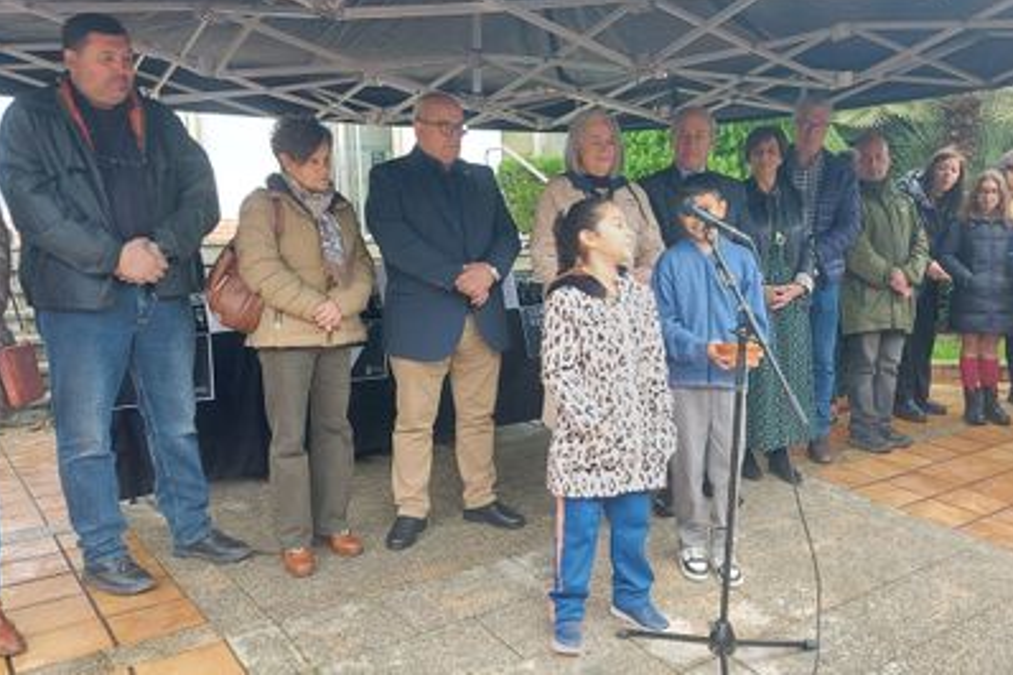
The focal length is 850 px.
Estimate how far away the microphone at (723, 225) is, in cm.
243.6
